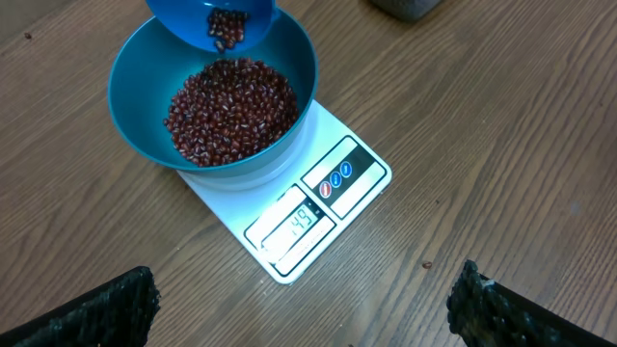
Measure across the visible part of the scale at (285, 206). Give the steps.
True size ≈ 15.0 cm
Edge pixels: (231, 231), (346, 127)
Size in the image = √((346 − 231)² + (231 − 127)²) = 155 px
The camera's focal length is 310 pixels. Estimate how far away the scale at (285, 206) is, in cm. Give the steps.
Distance = focal length × true size / size in the image = 310 × 15.0 / 155 = 30.0 cm
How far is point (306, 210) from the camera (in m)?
0.292
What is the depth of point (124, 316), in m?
0.081
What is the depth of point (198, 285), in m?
0.288
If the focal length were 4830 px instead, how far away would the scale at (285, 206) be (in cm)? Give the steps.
Distance = focal length × true size / size in the image = 4830 × 15.0 / 155 = 467.4 cm
